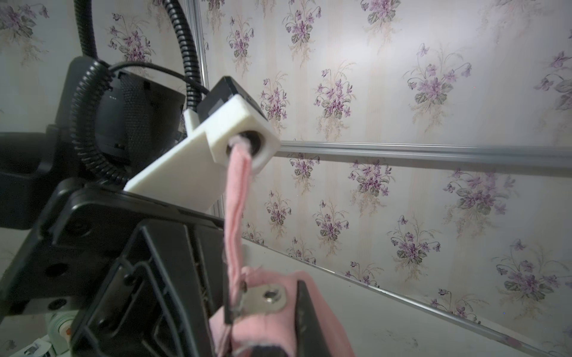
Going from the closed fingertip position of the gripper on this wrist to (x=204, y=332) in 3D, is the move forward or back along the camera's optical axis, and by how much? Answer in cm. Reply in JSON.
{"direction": "back", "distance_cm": 1.8}

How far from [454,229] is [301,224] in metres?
0.434

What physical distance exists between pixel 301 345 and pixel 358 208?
59.1 centimetres

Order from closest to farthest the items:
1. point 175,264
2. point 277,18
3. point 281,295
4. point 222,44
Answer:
point 281,295, point 175,264, point 277,18, point 222,44

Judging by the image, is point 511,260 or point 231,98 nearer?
point 231,98

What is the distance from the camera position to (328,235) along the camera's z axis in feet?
2.229

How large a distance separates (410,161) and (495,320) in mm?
409

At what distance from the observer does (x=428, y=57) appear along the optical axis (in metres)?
0.447

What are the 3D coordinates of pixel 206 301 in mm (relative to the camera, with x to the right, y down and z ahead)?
(-36, 52, 89)

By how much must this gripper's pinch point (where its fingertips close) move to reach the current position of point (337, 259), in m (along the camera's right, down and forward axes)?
(0.165, 0.207, 0.579)

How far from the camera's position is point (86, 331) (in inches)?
3.40

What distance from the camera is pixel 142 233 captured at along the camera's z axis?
9.2 cm

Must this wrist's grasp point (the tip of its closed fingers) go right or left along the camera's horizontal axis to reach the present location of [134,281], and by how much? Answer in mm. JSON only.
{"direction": "left", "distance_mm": 72}

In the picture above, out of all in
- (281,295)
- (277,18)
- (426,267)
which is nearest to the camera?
(281,295)

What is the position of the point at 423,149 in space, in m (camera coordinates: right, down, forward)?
(0.302, -0.058, 0.447)

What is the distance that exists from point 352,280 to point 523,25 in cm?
67.7

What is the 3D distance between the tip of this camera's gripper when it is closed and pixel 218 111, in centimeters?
9.0

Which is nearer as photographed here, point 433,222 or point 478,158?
point 478,158

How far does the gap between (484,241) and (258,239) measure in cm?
71.0

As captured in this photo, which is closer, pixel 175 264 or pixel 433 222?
pixel 175 264

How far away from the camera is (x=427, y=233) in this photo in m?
0.524

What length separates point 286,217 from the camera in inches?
29.91

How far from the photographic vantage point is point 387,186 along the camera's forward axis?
0.554 metres

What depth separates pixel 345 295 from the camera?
0.568 meters

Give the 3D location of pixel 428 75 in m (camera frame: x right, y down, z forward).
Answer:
(0.319, -0.216, 0.454)

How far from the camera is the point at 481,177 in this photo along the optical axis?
1.452 feet

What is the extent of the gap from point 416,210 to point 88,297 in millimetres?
614
